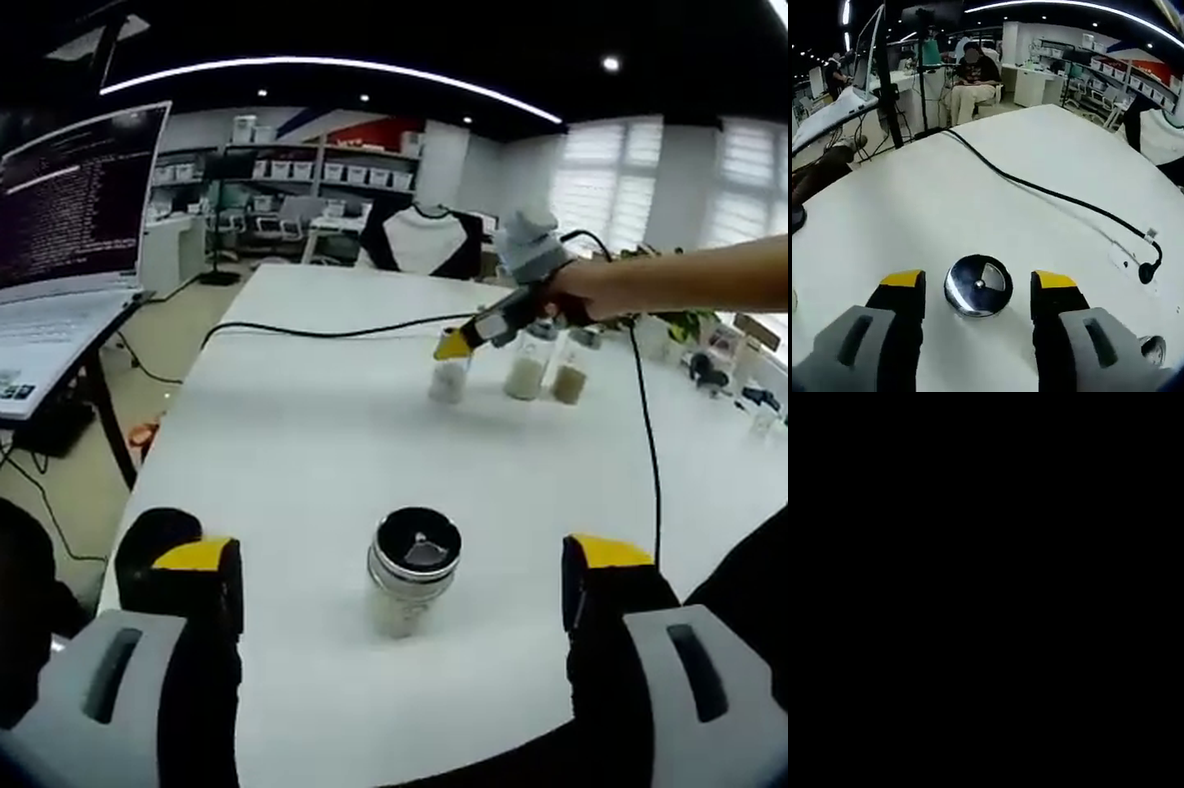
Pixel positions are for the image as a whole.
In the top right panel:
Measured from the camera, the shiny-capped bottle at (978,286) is 93mm away.
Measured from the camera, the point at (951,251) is 200mm away.
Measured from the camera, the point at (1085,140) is 462mm away.
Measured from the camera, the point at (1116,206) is 277mm away.
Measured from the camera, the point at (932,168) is 306mm away.
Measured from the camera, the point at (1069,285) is 83mm away.
